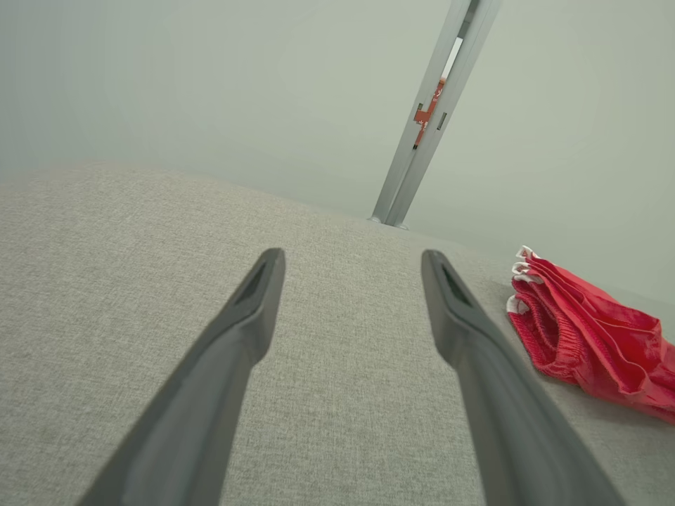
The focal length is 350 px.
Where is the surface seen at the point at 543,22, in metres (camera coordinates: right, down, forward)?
(0.370, -0.415, 0.584)

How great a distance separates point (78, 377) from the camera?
0.19 meters

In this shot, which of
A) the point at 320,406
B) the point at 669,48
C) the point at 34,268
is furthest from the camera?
the point at 669,48

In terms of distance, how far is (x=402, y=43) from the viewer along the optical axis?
602 mm

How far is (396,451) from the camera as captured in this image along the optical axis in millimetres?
206

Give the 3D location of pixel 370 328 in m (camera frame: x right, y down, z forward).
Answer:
(0.027, 0.061, 0.279)

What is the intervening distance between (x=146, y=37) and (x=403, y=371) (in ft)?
2.32

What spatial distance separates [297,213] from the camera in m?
0.42

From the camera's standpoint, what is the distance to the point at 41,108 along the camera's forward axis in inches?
25.90

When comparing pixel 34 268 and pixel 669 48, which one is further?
pixel 669 48

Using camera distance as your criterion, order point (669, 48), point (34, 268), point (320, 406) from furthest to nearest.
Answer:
point (669, 48) > point (34, 268) > point (320, 406)

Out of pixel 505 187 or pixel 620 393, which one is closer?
pixel 620 393

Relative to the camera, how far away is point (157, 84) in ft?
2.10

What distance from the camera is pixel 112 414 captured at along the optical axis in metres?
0.18

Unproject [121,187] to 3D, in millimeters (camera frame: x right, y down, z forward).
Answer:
(-232, -71, 366)

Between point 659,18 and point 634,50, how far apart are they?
0.06 meters

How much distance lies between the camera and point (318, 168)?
72.8 centimetres

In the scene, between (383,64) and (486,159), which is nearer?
(383,64)

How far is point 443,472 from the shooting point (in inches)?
8.00

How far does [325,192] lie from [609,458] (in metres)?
0.63

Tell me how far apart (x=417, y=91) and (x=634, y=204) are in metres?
0.59

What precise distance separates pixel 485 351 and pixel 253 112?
0.69m
